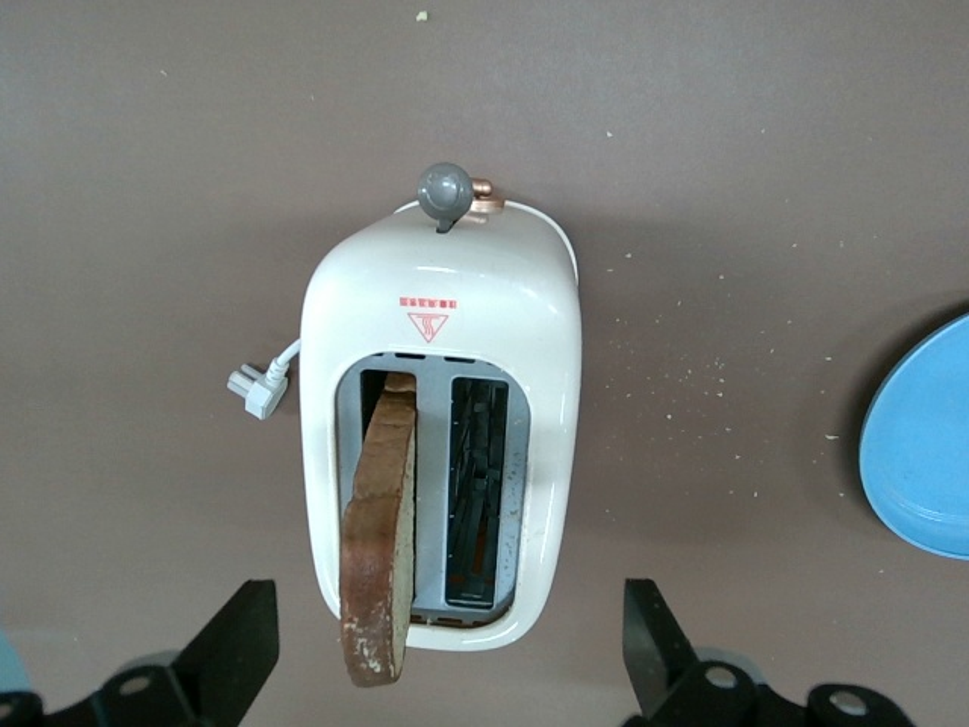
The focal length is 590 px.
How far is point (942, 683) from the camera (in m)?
0.491
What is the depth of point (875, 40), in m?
0.335
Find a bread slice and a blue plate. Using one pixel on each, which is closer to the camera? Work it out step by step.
Bread slice: pixel (379, 518), depth ≈ 21.8 cm
Blue plate: pixel (916, 423), depth ≈ 40.4 cm
Compare the depths: 21.8 < 40.4
Closer to the camera: bread slice
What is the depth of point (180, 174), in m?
0.395
